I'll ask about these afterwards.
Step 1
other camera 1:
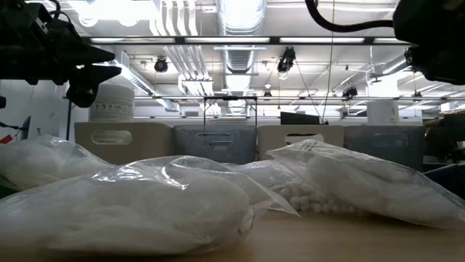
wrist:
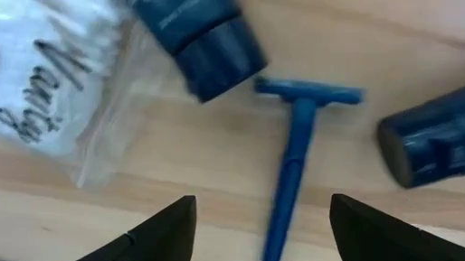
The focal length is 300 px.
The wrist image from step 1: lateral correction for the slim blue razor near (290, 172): right 1.1 cm
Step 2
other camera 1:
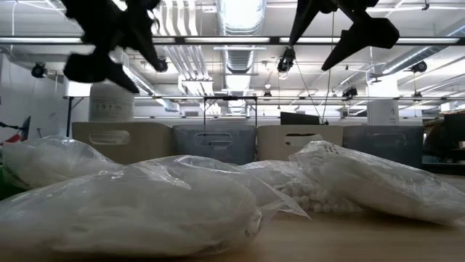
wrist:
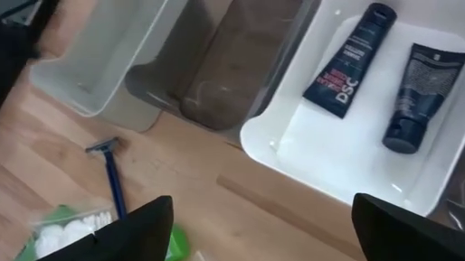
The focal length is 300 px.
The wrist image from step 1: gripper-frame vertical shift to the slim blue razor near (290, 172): up 0.4 cm
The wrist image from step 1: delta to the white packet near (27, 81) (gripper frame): left 8.8 cm / up 4.6 cm / forward 1.3 cm
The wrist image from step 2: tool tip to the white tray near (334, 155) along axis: 16.7 cm
